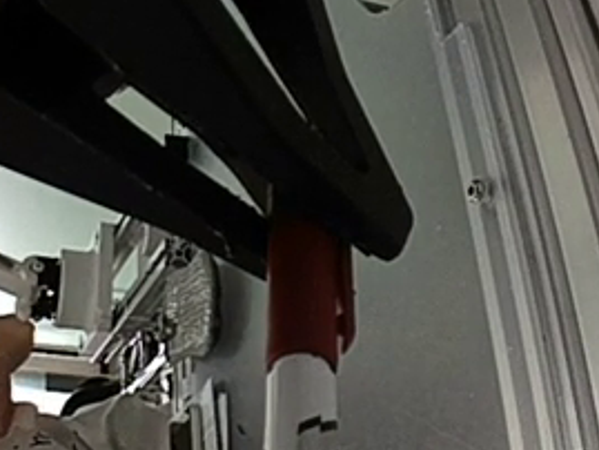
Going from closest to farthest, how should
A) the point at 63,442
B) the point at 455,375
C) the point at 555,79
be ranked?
the point at 555,79
the point at 455,375
the point at 63,442

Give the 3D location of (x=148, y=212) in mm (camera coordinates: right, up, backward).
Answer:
(-27, 2, -136)

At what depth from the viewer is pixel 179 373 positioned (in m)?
0.713

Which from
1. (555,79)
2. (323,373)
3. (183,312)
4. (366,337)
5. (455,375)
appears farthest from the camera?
(183,312)

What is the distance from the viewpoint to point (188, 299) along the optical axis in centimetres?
67.2

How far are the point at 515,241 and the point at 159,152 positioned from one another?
0.211 meters

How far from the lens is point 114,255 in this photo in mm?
971

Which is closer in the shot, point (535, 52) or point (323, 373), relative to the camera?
point (323, 373)

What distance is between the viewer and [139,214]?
136mm

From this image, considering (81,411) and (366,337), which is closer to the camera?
(366,337)

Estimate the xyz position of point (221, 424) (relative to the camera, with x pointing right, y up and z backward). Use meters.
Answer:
(-0.063, -0.162, -0.608)

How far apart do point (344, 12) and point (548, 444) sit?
1.025ft

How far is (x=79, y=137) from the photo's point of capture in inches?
4.95

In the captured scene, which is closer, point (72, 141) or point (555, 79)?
point (72, 141)

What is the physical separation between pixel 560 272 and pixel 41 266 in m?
0.798

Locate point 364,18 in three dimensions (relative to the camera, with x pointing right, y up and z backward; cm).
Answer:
(4.0, 12.6, -45.7)

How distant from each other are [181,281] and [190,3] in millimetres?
602

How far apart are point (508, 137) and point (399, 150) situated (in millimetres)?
91

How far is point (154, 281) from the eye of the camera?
0.779 metres

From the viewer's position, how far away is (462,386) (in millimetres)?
335

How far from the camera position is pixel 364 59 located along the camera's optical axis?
45.1cm

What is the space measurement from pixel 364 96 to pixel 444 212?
118 millimetres

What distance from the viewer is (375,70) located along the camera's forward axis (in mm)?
439
